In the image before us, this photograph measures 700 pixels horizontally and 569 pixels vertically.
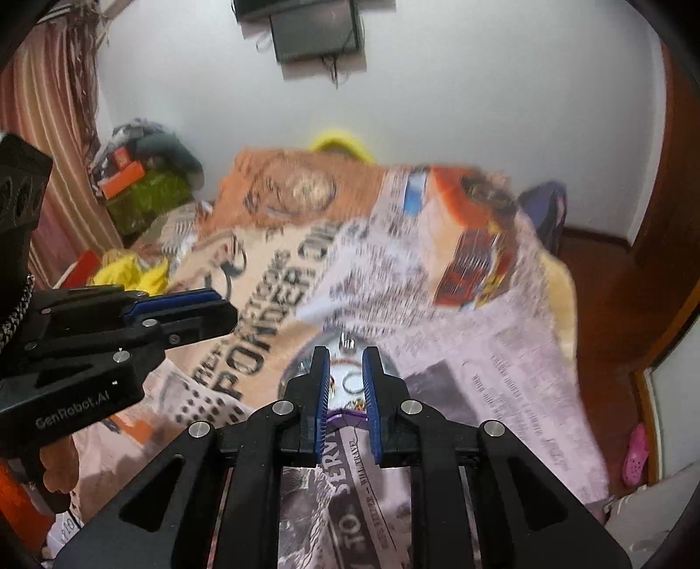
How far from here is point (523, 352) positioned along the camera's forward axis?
227 millimetres

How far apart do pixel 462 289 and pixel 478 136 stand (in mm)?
1150

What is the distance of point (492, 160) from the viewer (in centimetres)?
110.3

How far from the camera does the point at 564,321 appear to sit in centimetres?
32.0

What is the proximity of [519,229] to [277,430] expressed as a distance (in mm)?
558

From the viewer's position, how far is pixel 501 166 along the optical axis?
1.105m

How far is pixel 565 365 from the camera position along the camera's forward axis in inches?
8.66

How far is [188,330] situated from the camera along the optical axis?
0.116m

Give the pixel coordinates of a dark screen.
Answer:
[315, 31]

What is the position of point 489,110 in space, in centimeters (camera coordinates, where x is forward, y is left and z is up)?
(92.7, -70.0, 84.1)

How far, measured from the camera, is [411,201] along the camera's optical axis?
58.6 cm

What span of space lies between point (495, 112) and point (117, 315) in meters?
1.452

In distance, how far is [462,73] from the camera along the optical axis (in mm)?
838

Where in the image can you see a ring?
[352, 382]

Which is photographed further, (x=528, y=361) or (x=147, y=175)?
(x=147, y=175)

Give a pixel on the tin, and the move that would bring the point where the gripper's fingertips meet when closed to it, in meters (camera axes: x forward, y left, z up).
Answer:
(345, 415), offset (0.062, -0.002, -0.060)

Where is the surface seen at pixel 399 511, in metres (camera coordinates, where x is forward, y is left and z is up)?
(0.140, -0.041, -0.156)

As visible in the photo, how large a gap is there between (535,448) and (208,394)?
30.7cm

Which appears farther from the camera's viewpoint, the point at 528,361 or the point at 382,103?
the point at 382,103

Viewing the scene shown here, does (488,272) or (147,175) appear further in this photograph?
(147,175)
